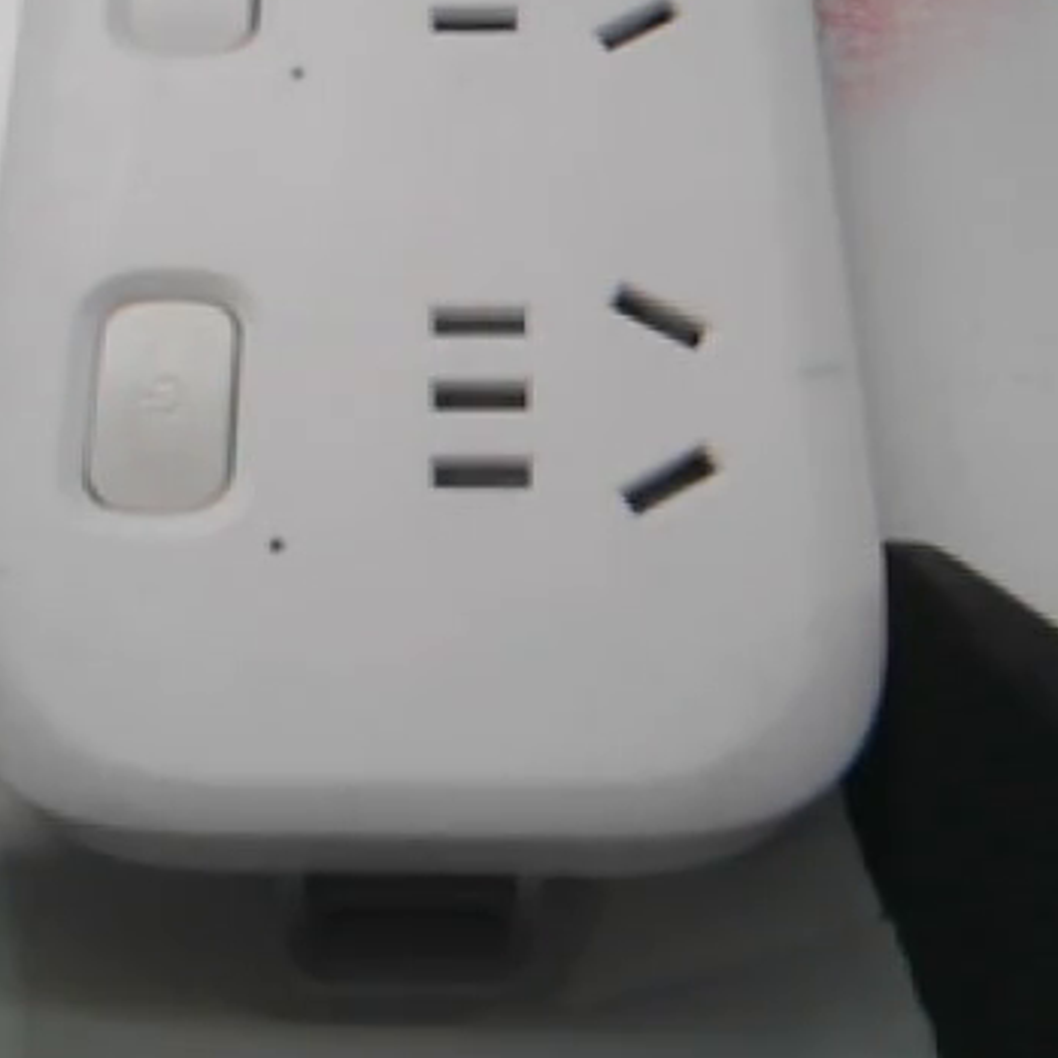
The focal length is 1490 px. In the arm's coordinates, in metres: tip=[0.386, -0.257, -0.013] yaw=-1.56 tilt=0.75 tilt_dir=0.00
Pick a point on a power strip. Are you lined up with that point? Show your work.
Power strip: at (413, 522)
Where the gripper would land if lowered vertically: (418, 724)
Error right in the picture ~ -0.001 m
Error up in the picture ~ 0.010 m
Picture right, in the arm's axes = (cos(yaw), sin(yaw)) = (cos(-1.56), sin(-1.56)) = (0.011, -1.000)
Picture up, in the arm's axes = (-sin(yaw), cos(yaw)) = (1.000, 0.011)
Move = error right * picture right + error up * picture up = -0.001 * (0.011, -1.000) + 0.010 * (1.000, 0.011) = (0.010, 0.001) m
New position = tip + move = (0.386, -0.257) + (0.010, 0.001) = (0.396, -0.256) m
Length of the move = sqrt(0.010**2 + 0.001**2) = 0.010 m
Lined up (within 0.02 m)? 0.010 < 0.02, so yes
